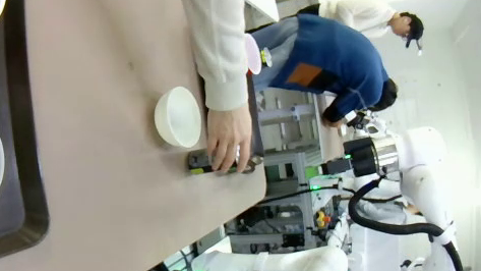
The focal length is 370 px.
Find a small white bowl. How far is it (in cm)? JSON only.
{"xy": [178, 121], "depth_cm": 68.5}
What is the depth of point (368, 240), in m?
2.500
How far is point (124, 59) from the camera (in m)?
0.611
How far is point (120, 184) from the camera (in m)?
0.582
